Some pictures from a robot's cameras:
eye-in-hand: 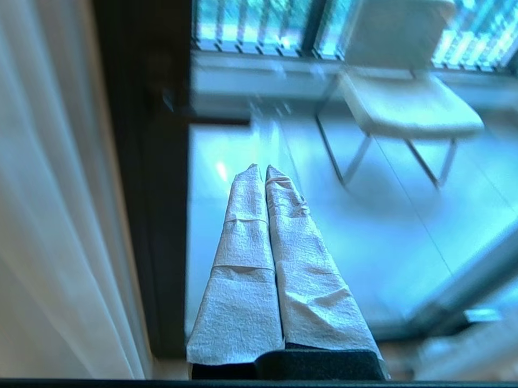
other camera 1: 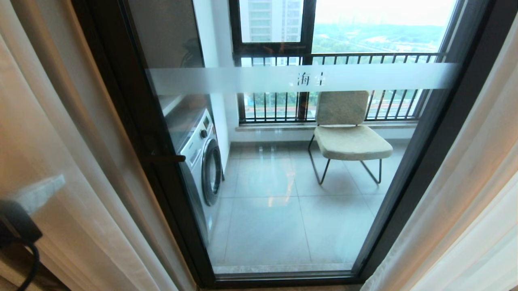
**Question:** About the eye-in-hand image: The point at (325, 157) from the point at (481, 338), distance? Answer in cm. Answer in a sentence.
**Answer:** I'd say 116 centimetres.

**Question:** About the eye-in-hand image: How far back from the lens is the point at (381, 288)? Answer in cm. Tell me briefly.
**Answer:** Estimated at 150 centimetres.

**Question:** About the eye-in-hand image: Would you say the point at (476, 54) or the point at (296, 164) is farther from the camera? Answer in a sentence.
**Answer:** The point at (476, 54) lies farther out.

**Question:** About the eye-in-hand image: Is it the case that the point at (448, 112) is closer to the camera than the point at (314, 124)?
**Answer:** Yep

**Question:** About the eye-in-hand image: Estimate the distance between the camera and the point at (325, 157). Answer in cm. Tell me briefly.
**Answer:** Maybe 195 centimetres.

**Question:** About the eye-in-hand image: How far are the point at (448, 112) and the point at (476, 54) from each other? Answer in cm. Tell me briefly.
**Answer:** About 78 centimetres.

